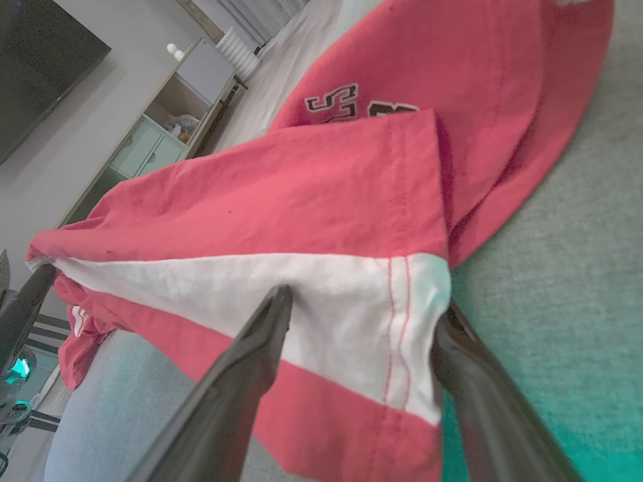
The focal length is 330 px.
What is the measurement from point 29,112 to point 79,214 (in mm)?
639

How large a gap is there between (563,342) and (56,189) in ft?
8.607

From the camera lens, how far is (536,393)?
75mm

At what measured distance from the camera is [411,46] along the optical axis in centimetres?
11.9

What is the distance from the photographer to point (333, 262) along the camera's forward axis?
0.356 feet

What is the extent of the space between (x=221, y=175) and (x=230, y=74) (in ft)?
10.077

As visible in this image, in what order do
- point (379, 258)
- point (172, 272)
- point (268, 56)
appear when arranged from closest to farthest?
1. point (379, 258)
2. point (172, 272)
3. point (268, 56)

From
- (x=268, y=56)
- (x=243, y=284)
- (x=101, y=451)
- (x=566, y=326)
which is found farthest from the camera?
(x=268, y=56)

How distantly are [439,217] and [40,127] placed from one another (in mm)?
2740

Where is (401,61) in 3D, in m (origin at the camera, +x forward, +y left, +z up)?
(0.124, -0.030, 0.066)

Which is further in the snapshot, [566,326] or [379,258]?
[379,258]

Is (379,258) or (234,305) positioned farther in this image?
(234,305)

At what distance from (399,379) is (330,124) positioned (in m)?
0.110

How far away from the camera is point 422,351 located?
8.7 cm

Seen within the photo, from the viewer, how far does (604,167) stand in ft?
0.290

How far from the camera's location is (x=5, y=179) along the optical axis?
1935 mm

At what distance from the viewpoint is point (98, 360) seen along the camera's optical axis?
1.302 feet

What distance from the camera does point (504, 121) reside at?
11.0 centimetres

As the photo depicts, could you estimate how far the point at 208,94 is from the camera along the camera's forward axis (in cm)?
266.4

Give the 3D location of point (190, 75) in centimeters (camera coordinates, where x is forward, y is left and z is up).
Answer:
(259.2, 95.4, 121.2)

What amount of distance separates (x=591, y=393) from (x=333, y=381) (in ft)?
0.228

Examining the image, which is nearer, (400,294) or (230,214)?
(400,294)

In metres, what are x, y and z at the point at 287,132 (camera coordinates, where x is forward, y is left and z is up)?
(0.160, 0.015, 0.050)
